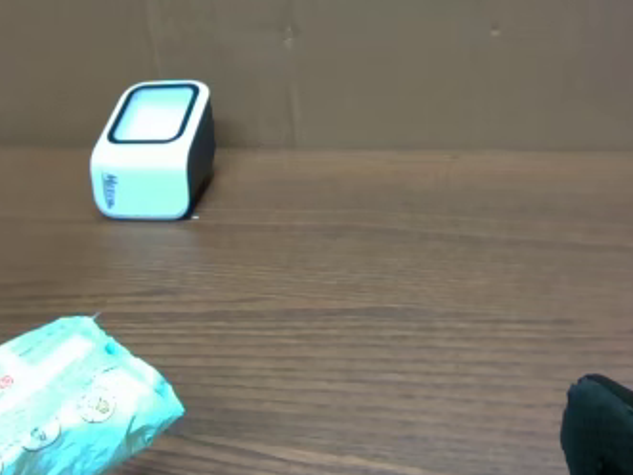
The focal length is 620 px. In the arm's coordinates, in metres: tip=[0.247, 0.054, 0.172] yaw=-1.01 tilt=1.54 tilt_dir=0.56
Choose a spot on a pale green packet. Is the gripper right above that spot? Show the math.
Pale green packet: at (77, 405)
Where the gripper would land: below the image
Error right in the image ≈ -0.076 m
Error up in the image ≈ 0.088 m
Image right, in the arm's axes = (cos(yaw), sin(yaw)) = (cos(-1.01), sin(-1.01)) = (0.532, -0.847)
Image up, in the arm's axes = (-sin(yaw), cos(yaw)) = (0.847, 0.532)
Move = error right × image right + error up × image up = -0.076 × (0.532, -0.847) + 0.088 × (0.847, 0.532) = (0.034, 0.111) m
Goal = tip + move = (0.247, 0.054) + (0.034, 0.111) = (0.281, 0.165) m
Distance to move = √(0.034² + 0.111²) = 0.116 m
Lined up (within 0.02 m)? 0.116 ≥ 0.02, so no
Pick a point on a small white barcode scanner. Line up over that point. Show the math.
Small white barcode scanner: at (153, 152)
Where the gripper would land: below the image
Error right in the image ≈ -0.113 m
Error up in the image ≈ 0.407 m
Image right, in the arm's axes = (cos(yaw), sin(yaw)) = (cos(-1.01), sin(-1.01)) = (0.532, -0.847)
Image up, in the arm's axes = (-sin(yaw), cos(yaw)) = (0.847, 0.532)
Move = error right × image right + error up × image up = -0.113 × (0.532, -0.847) + 0.407 × (0.847, 0.532) = (0.285, 0.312) m
Goal = tip + move = (0.247, 0.054) + (0.285, 0.312) = (0.532, 0.366) m
Distance to move = √(0.285² + 0.312²) = 0.423 m
Lined up before moving (within 0.02 m)? 0.423 ≥ 0.02, so no
